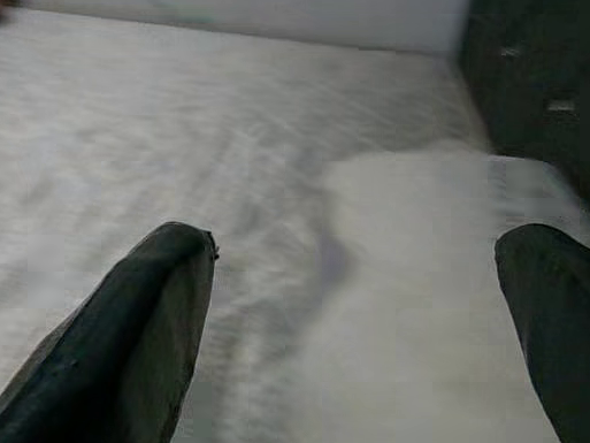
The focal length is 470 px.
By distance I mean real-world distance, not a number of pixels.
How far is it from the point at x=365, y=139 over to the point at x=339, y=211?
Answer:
Roughly 40.6 cm.
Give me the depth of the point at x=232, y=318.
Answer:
Roughly 55.6 cm.
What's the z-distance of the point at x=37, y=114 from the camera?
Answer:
Roughly 90.7 cm.
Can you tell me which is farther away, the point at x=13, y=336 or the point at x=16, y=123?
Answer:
The point at x=16, y=123.
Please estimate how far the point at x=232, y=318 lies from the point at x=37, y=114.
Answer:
Roughly 62.5 cm.
